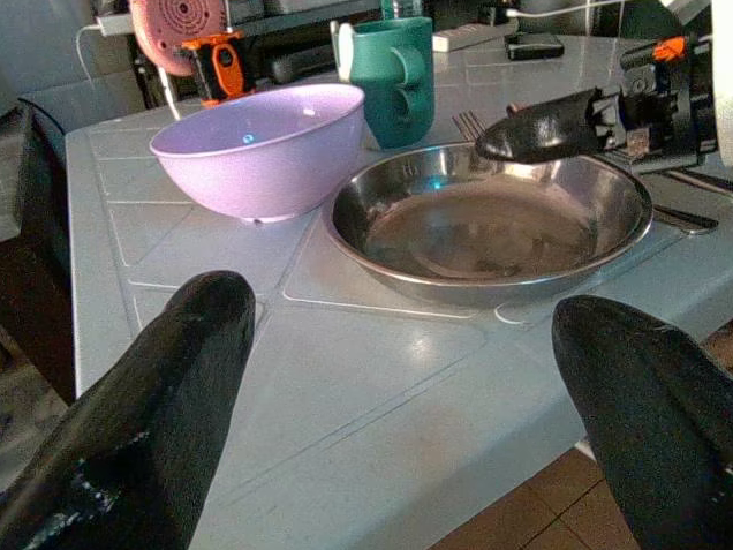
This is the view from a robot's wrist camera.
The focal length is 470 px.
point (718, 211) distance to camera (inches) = 9
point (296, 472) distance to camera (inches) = 6
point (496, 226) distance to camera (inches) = 10
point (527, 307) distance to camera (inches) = 8
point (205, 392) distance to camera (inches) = 3
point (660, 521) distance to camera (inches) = 3
